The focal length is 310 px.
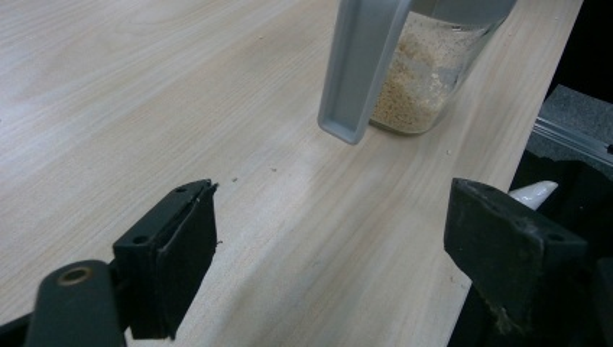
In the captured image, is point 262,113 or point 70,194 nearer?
point 70,194

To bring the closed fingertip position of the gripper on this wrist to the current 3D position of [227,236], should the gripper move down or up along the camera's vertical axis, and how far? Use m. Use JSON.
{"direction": "down", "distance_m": 0.020}

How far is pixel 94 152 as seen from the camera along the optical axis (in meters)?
0.155

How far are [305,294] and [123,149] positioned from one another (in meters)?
0.115

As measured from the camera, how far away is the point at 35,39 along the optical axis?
0.653ft

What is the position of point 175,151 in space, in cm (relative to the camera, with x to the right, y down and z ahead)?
(-6.7, -1.2, 16.0)

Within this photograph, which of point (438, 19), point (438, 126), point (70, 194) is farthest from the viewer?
point (438, 126)

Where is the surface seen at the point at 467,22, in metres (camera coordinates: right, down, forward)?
(0.061, -0.058, 0.119)

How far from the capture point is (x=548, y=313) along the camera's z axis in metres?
0.064

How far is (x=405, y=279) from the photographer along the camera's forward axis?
0.134 meters

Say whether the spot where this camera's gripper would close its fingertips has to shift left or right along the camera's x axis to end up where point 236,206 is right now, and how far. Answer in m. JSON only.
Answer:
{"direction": "left", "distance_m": 0.042}

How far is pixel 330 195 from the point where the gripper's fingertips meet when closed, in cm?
4.0

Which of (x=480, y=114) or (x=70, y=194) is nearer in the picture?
(x=70, y=194)

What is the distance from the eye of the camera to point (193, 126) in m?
0.171

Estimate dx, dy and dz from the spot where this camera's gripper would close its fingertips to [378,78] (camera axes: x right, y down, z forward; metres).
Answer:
(0.016, -0.042, 0.001)

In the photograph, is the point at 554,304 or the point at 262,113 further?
the point at 262,113

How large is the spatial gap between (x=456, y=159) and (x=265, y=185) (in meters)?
0.106

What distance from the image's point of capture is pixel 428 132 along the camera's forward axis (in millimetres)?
185

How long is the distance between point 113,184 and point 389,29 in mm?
136

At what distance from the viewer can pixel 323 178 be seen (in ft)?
0.522

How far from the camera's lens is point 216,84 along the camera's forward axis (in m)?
0.191

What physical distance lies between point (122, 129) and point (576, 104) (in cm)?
139.4

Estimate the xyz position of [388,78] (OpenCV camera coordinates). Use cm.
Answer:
(3.9, -4.6, 15.2)

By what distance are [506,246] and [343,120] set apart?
0.082 meters

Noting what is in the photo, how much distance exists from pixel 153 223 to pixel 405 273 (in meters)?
0.106

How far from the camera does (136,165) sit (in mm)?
153

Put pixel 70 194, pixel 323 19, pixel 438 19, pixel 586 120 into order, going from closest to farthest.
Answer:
pixel 438 19 → pixel 70 194 → pixel 323 19 → pixel 586 120
